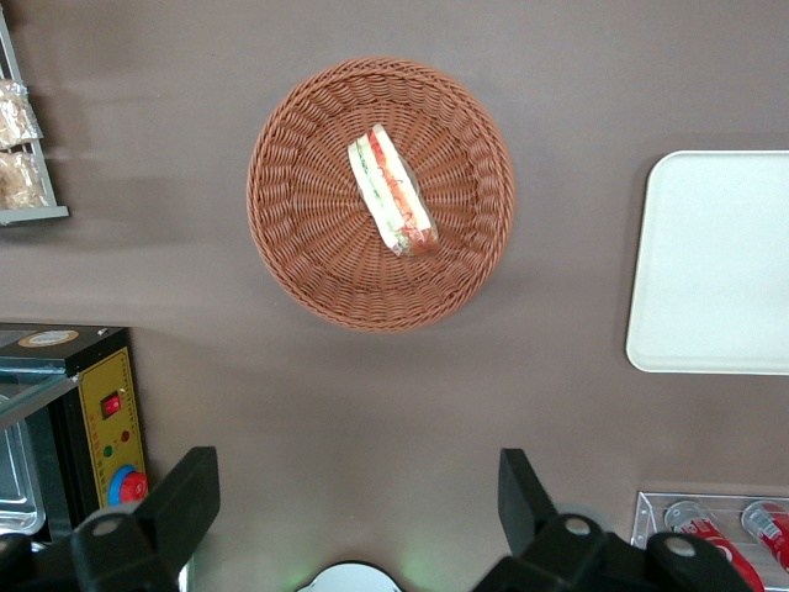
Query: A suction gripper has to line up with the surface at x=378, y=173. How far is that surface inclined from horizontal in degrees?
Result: 39
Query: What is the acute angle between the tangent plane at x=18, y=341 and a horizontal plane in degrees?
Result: 89
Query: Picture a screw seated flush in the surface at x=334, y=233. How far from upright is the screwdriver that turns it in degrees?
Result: 2
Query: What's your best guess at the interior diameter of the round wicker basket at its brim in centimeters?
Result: 27
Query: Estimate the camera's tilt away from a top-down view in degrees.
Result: 15
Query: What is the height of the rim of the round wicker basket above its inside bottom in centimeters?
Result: 5
